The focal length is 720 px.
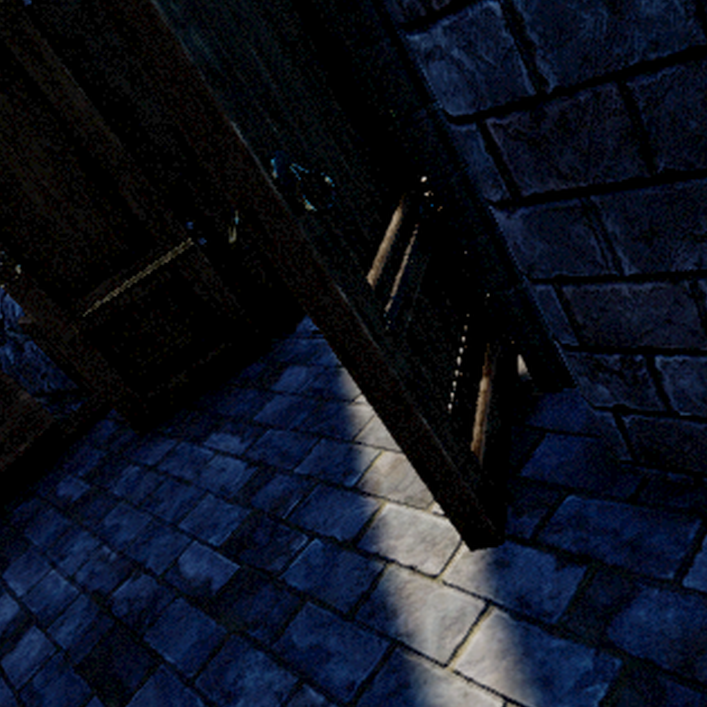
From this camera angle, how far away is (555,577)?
1.64 m

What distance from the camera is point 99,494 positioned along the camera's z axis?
341 cm

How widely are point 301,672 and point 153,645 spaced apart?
2.18 feet

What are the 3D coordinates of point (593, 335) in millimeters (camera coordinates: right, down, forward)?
(516, -34, 1519)

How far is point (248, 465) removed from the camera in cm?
287

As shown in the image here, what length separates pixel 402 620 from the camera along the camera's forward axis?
1786 millimetres

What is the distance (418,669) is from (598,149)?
119cm

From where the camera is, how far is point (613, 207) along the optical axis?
1268 mm

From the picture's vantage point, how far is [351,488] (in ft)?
7.76

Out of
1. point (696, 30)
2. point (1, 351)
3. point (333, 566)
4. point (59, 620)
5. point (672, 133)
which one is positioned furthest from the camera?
point (1, 351)

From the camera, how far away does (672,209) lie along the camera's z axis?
3.91 ft

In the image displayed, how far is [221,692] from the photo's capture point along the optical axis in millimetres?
1929

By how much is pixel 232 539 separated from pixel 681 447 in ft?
5.08

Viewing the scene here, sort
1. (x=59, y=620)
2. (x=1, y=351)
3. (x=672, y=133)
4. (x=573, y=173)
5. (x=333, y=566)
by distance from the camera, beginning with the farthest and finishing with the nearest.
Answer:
(x=1, y=351) → (x=59, y=620) → (x=333, y=566) → (x=573, y=173) → (x=672, y=133)

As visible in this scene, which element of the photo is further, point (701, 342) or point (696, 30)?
point (701, 342)

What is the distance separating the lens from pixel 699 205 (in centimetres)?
116

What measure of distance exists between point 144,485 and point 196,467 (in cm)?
31

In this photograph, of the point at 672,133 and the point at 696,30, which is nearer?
the point at 696,30

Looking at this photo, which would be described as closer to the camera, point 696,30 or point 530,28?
point 696,30

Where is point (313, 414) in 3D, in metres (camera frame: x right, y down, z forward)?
(-0.16, 0.25, 2.92)

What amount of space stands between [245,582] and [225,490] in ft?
1.95

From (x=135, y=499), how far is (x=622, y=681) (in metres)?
2.34

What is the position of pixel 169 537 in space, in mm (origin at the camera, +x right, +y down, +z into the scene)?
(-697, 711, 2744)
